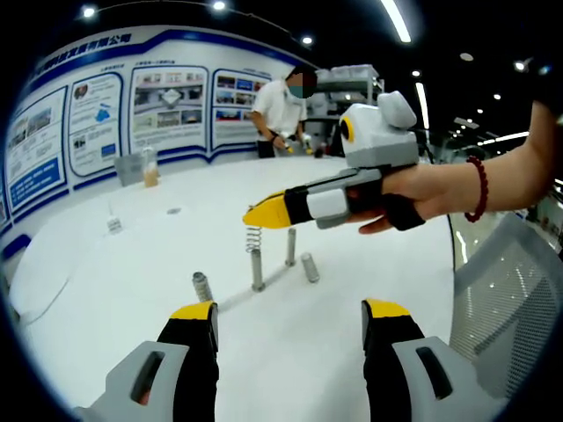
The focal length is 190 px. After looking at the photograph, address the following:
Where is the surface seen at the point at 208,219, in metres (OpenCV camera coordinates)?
(-0.176, 0.009, 0.402)

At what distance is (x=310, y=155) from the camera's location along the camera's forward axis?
1765 mm

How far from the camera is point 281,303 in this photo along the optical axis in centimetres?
20.4

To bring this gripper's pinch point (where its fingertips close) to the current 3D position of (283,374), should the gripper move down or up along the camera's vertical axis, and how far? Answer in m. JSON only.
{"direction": "down", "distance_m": 0.083}

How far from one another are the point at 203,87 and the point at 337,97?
2.641 m

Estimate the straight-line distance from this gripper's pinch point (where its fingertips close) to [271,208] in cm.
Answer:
8.2

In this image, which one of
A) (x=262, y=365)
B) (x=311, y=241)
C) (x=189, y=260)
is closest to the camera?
(x=262, y=365)

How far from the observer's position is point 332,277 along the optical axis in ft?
0.812

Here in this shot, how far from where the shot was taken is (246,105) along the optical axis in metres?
2.207

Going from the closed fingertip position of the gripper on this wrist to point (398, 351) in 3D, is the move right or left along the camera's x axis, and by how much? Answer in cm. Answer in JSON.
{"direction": "right", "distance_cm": 4.3}

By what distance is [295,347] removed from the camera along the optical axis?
0.149 meters

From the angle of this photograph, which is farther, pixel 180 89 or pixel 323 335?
pixel 180 89

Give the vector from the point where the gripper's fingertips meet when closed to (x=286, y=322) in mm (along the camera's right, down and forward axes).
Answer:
(-3, 57, 64)

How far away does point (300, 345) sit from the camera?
6.00 inches

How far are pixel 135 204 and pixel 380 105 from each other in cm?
67.8

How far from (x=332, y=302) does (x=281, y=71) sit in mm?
3219

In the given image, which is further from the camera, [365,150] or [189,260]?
[189,260]

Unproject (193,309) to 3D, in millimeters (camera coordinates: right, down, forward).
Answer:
(-53, 54, 89)

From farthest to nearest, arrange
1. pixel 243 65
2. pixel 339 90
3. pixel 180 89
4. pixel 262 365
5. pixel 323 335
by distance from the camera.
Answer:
pixel 339 90, pixel 243 65, pixel 180 89, pixel 323 335, pixel 262 365

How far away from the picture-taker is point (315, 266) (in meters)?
0.257

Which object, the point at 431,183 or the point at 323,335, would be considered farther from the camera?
the point at 323,335

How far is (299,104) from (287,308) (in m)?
1.615

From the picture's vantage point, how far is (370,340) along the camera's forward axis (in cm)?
7.0

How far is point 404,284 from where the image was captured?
22.3cm

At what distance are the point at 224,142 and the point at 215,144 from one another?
5.69 inches

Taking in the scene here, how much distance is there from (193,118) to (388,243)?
7.439 ft

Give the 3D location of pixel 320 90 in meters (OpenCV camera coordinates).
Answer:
(0.546, -1.991, 2.443)
